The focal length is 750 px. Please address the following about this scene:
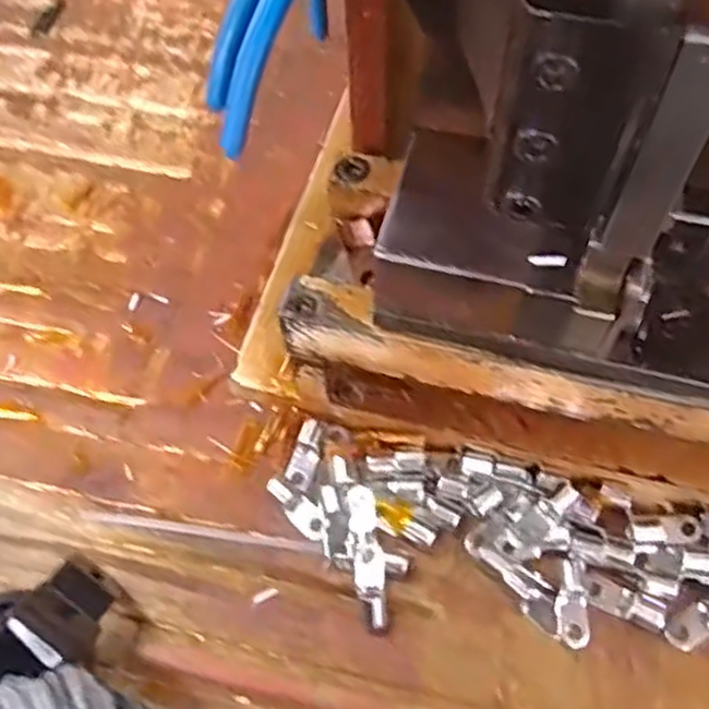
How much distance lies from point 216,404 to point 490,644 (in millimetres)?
159

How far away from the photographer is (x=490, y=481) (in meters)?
0.318

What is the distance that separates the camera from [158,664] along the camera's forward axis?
0.295 meters

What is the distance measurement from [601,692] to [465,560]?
0.069 meters

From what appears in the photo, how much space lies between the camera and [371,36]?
10.90 inches

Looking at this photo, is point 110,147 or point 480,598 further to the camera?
point 110,147

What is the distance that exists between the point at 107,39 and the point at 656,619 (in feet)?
1.479

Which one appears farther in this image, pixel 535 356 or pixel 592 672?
pixel 592 672

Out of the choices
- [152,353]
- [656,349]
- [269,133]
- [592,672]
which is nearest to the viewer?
[656,349]

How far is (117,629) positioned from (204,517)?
0.056 m

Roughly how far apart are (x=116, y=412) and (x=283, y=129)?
0.613 ft

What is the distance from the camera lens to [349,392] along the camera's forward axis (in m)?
0.333

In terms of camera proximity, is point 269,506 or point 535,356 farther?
point 269,506

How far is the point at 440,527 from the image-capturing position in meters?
0.316

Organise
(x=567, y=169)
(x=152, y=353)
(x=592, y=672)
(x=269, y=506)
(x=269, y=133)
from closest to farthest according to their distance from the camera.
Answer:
(x=567, y=169)
(x=592, y=672)
(x=269, y=506)
(x=152, y=353)
(x=269, y=133)

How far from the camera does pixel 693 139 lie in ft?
0.550

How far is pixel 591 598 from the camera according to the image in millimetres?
302

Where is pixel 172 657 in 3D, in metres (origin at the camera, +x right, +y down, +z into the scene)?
(-0.072, 0.120, 0.297)

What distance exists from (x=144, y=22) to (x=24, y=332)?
235mm

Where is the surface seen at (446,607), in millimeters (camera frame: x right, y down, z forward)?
(37, 102, 303)

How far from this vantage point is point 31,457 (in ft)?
1.127

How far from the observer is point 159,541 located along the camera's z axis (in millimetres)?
324

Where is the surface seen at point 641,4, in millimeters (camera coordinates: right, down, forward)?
(55, -67, 143)
